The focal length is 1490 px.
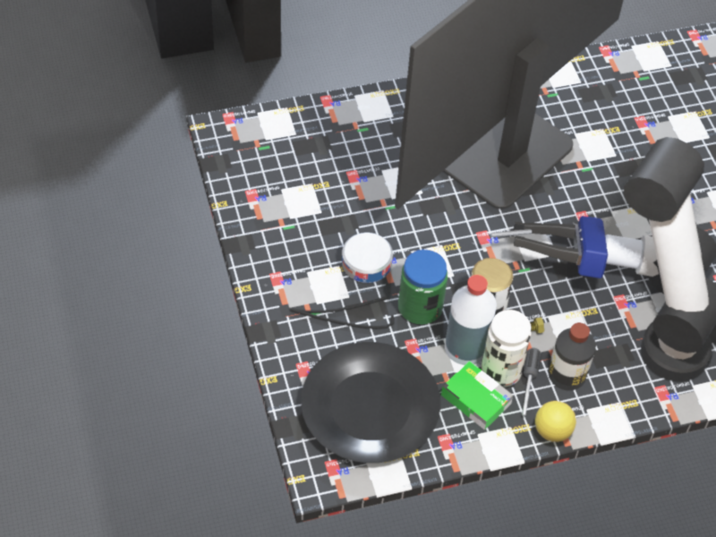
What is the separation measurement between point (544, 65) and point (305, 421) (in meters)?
0.721

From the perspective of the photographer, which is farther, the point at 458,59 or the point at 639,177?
the point at 458,59

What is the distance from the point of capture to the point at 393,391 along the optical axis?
2.374 m

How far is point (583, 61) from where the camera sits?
9.245ft

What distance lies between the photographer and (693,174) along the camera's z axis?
7.028 feet

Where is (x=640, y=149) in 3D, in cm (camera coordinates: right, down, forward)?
(51.2, -21.5, 269.5)

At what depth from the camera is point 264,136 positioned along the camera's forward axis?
2.678 m

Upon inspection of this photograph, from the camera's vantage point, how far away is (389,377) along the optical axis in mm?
2389

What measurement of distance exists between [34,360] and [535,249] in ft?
4.412

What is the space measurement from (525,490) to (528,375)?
81.8 cm

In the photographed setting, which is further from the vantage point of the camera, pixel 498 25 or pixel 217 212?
pixel 217 212

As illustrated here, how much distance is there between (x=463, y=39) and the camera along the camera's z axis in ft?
7.356

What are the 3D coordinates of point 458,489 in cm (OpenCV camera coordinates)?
(21.3, 46.7, 314.5)

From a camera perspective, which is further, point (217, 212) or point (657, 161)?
point (217, 212)

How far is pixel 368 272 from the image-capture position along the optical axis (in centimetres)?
247.3

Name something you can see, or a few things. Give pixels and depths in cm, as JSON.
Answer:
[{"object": "jar", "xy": [507, 347], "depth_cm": 229.5}, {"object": "bottle", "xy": [470, 321], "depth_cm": 230.9}]

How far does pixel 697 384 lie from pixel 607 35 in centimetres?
173.4

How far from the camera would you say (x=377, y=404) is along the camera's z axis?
2360 mm
